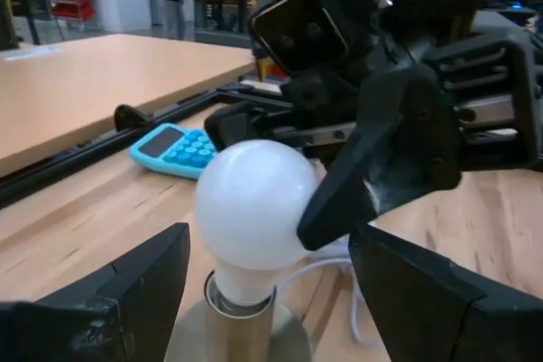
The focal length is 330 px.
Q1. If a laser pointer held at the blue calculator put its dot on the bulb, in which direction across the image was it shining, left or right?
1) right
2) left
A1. 1) right

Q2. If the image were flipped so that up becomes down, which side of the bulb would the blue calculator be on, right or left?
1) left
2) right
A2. 1) left

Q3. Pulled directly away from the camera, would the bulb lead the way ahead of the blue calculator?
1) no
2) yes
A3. 1) no

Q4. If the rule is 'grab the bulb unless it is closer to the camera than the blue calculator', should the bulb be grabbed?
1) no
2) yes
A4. 1) no

